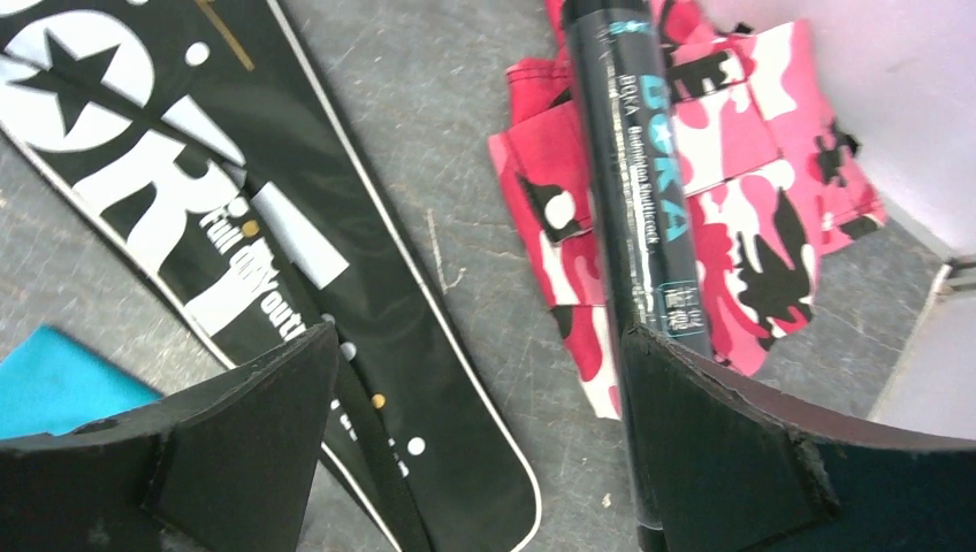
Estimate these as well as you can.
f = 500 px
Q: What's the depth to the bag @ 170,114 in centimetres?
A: 35.3
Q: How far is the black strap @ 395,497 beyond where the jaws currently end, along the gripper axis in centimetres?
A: 1.0
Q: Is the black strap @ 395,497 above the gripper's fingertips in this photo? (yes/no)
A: no
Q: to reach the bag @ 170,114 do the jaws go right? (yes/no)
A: no
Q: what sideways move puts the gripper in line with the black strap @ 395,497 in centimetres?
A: 5.7 to the left
